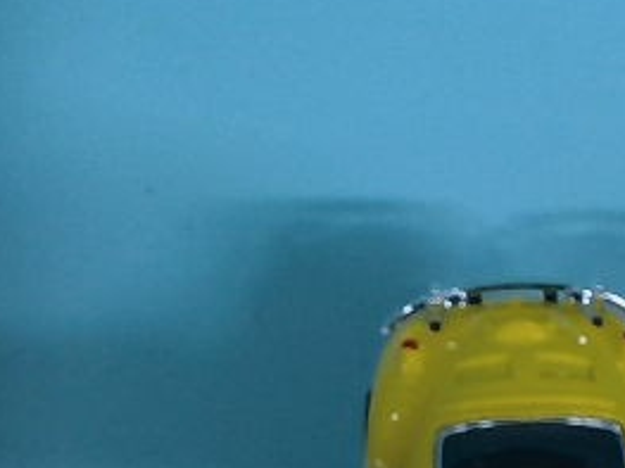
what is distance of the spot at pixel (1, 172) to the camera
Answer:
8.5in
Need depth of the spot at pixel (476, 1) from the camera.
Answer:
8.1in
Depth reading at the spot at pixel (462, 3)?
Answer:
8.1in
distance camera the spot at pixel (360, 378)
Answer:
8.2in
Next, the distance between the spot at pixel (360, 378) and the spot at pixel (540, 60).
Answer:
2.7in
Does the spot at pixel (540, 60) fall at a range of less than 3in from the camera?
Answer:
No
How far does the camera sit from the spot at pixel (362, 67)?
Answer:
8.2in
